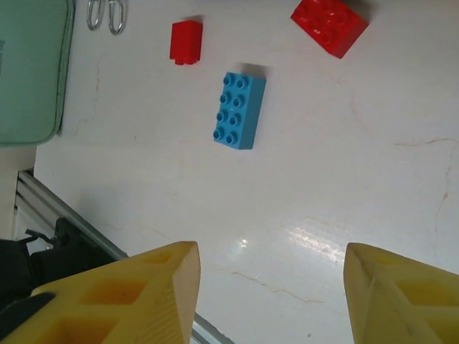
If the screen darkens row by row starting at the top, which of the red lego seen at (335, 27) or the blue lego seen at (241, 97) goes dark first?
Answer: the red lego
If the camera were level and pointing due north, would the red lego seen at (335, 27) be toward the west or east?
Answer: east
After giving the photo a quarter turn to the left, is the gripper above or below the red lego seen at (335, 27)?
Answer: below
